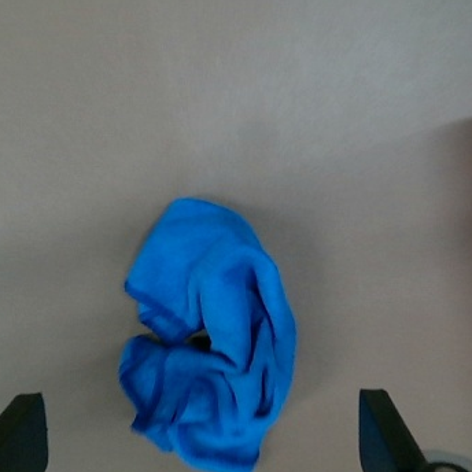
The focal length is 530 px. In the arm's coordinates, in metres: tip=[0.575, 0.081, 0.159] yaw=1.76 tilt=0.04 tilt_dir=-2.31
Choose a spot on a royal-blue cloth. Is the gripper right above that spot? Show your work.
Royal-blue cloth: pixel (202, 277)
Spot straight below the gripper: (220, 302)
Error right in the picture ≈ -0.010 m
Error up in the picture ≈ 0.011 m
Picture right, in the arm's axes = (cos(yaw), sin(yaw)) = (cos(1.76), sin(1.76)) = (-0.188, 0.982)
Picture up, in the arm's axes = (-sin(yaw), cos(yaw)) = (-0.982, -0.188)
Move = error right × picture right + error up × picture up = -0.010 × (-0.188, 0.982) + 0.011 × (-0.982, -0.188) = (-0.009, -0.012) m
Goal = tip + move = (0.575, 0.081) + (-0.009, -0.012) = (0.566, 0.069) m
Distance to move = √((-0.009)² + (-0.012)²) = 0.015 m
Lined up (within 0.02 m)? 0.015 < 0.02, so yes
